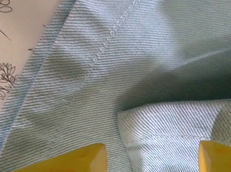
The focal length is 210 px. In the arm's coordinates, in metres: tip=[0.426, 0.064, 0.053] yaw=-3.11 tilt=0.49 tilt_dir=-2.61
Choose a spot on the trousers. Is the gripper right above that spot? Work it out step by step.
Trousers: at (189, 129)
Spot straight below the gripper: (135, 133)
Error right in the picture ≈ 0.021 m
Error up in the picture ≈ 0.005 m
Picture right, in the arm's axes = (cos(yaw), sin(yaw)) = (cos(-3.11), sin(-3.11)) = (-1.000, -0.032)
Picture up, in the arm's axes = (-sin(yaw), cos(yaw)) = (0.032, -1.000)
Move = error right × picture right + error up × picture up = 0.021 × (-1.000, -0.032) + 0.005 × (0.032, -1.000) = (-0.021, -0.006) m
New position = tip + move = (0.426, 0.064) + (-0.021, -0.006) = (0.405, 0.058) m
Length of the move = √((-0.021)² + (-0.006)²) = 0.022 m
Lined up (within 0.02 m)? 0.022 ≥ 0.02, so no
